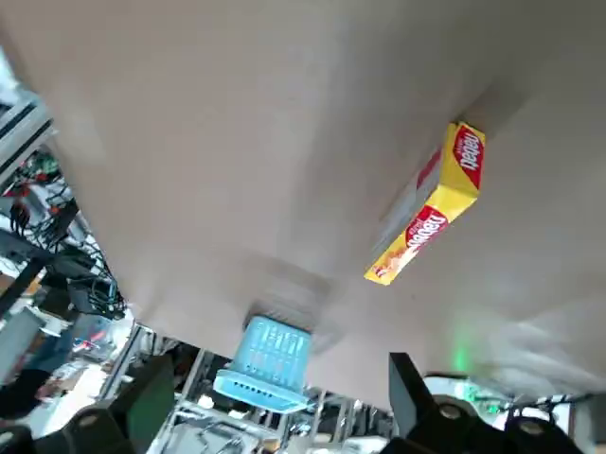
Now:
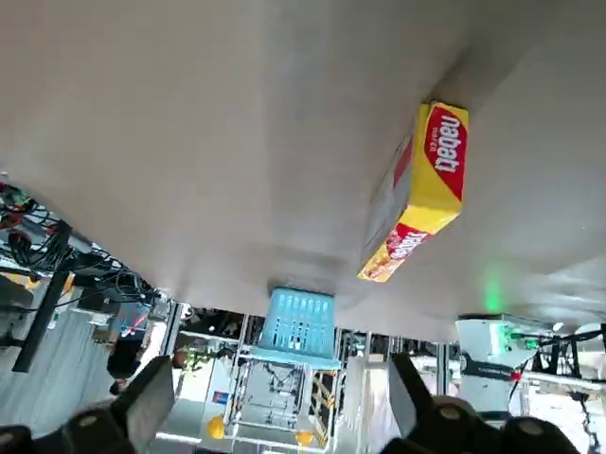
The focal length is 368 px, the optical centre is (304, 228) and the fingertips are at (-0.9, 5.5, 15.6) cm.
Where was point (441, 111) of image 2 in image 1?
[466, 129]
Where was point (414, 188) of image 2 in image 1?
[444, 174]
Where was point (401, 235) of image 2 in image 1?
[423, 219]
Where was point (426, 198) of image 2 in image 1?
[453, 182]
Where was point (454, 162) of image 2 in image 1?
[474, 163]
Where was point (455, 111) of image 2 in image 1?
[476, 132]
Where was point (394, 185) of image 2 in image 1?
[418, 185]
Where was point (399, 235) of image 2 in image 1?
[421, 219]
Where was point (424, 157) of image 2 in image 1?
[452, 156]
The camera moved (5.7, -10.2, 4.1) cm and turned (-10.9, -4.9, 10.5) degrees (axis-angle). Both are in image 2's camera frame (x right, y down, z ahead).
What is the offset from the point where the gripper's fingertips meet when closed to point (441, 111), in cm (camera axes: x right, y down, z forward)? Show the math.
Match in image 1: (466, 129)
Lens distortion: small
Corrected for the turn = (466, 129) rotated by (10.9, 4.9, -10.5) degrees = (490, 7)
Shift in y = 7 − 111 = -104 px
Pixels from centre = 7 − 228 = -221 px
Depth = (focal length × move down − pixels from centre × move ahead) ÷ shift = (368 × (-10.2) − (-221) × 4.1) ÷ (-104) = (-3753.6 − (-906.1)) ÷ (-104) = -2847.5 ÷ (-104) = 27.4 cm
Right of the camera ≈ 10.3 cm
Down from the camera ≈ -8.8 cm
Offset = (right, down, depth) − fingertips = (10.3, -8.8, 27.4) − (-0.9, 5.5, 15.6) = (11.2, -14.3, 11.8) cm
Between the fingers? no
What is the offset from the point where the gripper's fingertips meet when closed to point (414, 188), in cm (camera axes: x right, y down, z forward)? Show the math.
Match in image 1: (444, 174)
Lens distortion: small
Corrected for the turn = (444, 174) rotated by (10.9, 4.9, -10.5) degrees = (470, 66)
Shift in y = 66 − 188 = -122 px
Pixels from centre = 66 − 228 = -162 px
Depth = (focal length × move down − pixels from centre × move ahead) ÷ shift = (368 × (-10.2) − (-162) × 4.1) ÷ (-122) = (-3753.6 − (-664.2)) ÷ (-122) = -3089.4 ÷ (-122) = 25.3 cm
Right of the camera = (x − centre x) × depth ÷ focal length = (414 − 304) × 25.3 ÷ 368 = 7.6 cm
Down from the camera = (y − centre y) × depth ÷ focal length = (188 − 228) × 25.3 ÷ 368 = -2.8 cm
Offset = (right, down, depth) − fingertips = (7.6, -2.8, 25.3) − (-0.9, 5.5, 15.6) = (8.5, -8.3, 9.7) cm
Between the fingers? no
